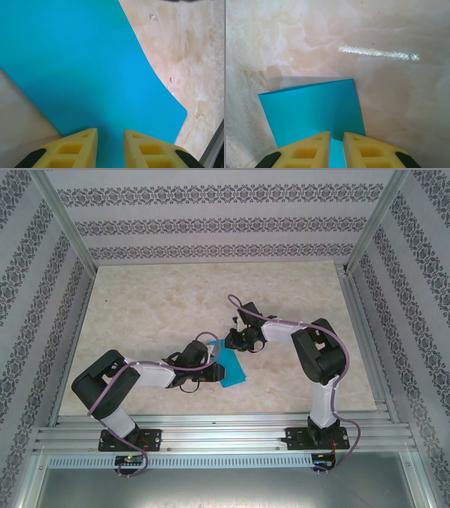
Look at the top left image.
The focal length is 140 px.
### For the tool to point directly at the metal rail at (216, 141), does it move up or down in the camera picture?
down

### Must the jaws be moved left so they line up with the metal rail at (216, 141)? True or false?
false

### Please estimate how far the metal rail at (216, 141) lies ahead of the gripper tips along its pointing axis. In cm, please.
12.2 centimeters

